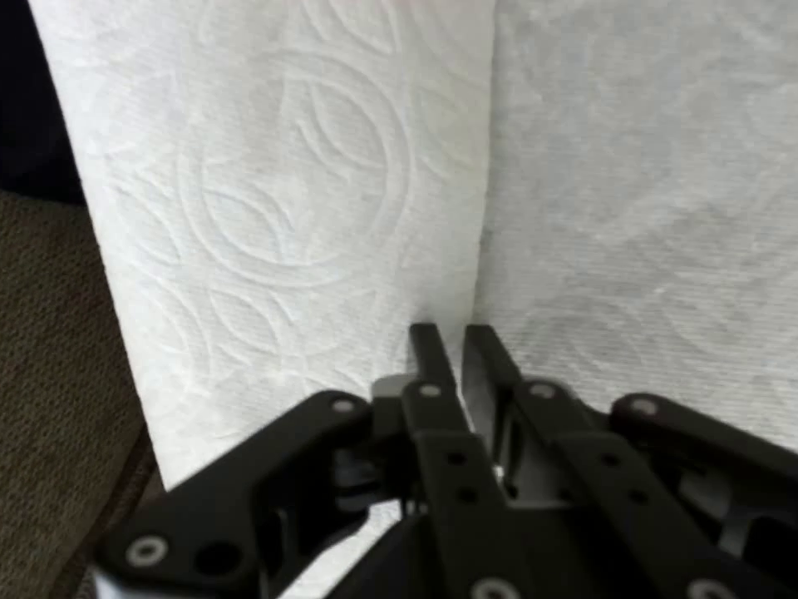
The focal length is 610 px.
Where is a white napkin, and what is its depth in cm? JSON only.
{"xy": [278, 119], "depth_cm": 15.3}
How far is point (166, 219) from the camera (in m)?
0.17
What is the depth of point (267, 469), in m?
0.10
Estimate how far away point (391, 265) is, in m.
0.17
